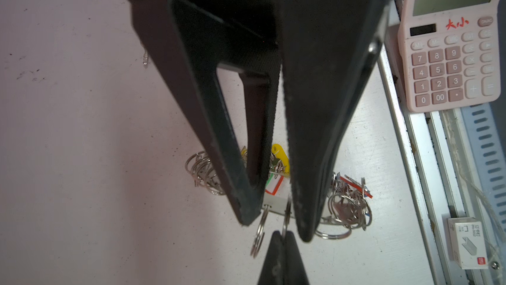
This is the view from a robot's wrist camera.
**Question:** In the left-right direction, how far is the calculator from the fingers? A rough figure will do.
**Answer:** Right by 22 cm.

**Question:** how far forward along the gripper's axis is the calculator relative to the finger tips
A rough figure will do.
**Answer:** Approximately 22 cm.

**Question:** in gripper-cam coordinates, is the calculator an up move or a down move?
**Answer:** Up.

